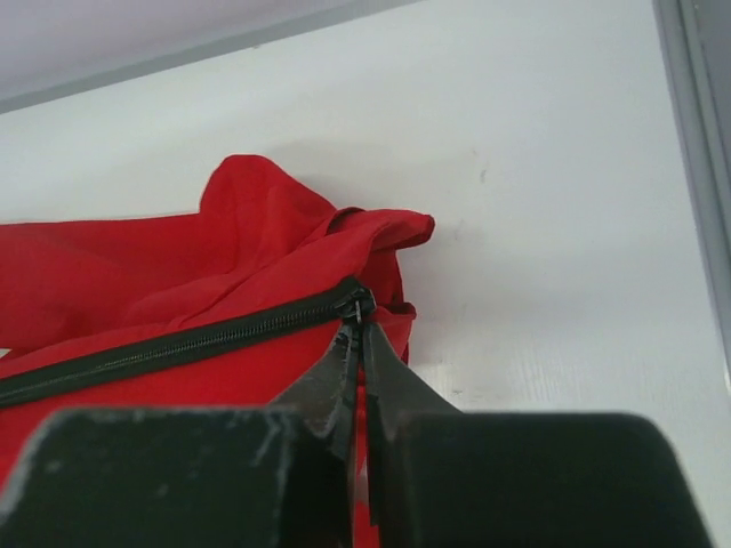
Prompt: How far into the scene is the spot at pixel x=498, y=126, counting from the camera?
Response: around 42.4cm

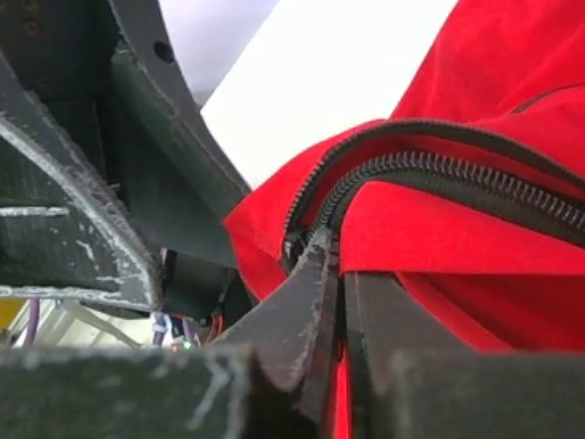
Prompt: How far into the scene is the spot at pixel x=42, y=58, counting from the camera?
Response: around 20.2cm

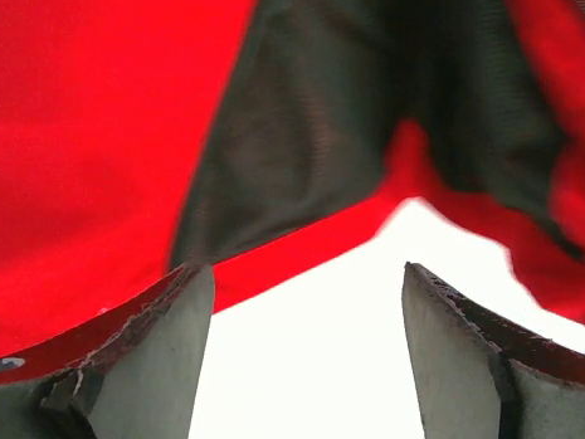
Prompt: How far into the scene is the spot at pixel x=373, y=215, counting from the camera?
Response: around 27.1cm

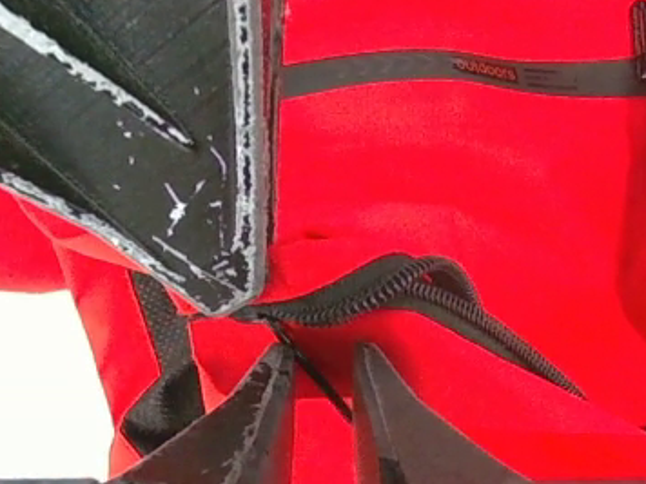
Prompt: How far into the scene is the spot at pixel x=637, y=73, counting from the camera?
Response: around 30.6cm

